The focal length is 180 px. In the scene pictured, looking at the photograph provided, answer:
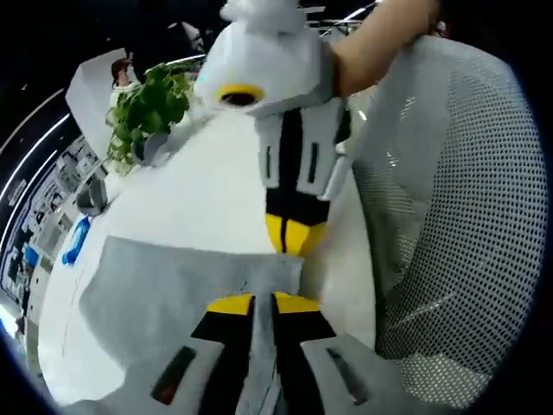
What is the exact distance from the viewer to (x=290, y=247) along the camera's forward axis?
14.6 cm

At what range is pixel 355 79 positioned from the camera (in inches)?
3.93

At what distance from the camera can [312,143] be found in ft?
0.374

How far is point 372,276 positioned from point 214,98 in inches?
7.07

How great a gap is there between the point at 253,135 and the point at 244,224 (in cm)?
24.6

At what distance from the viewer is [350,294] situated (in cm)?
13.0

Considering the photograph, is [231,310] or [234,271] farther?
[234,271]

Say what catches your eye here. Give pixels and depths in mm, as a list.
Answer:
- plant (149, 111): 409 mm

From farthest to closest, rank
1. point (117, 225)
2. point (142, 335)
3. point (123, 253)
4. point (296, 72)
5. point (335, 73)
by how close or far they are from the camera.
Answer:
point (117, 225), point (123, 253), point (142, 335), point (335, 73), point (296, 72)

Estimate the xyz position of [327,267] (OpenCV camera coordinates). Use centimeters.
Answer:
(5.1, 5.1, 15.2)

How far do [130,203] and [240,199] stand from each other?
1.080ft

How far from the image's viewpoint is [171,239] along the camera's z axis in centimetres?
22.8

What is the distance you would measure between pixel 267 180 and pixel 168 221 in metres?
0.192

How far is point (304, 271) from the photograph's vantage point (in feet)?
0.513

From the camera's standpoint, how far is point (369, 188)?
0.196m

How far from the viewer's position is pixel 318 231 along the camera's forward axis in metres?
0.136

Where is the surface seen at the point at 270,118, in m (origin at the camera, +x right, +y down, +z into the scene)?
(-0.001, -0.076, 0.138)

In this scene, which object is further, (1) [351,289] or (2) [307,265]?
(2) [307,265]
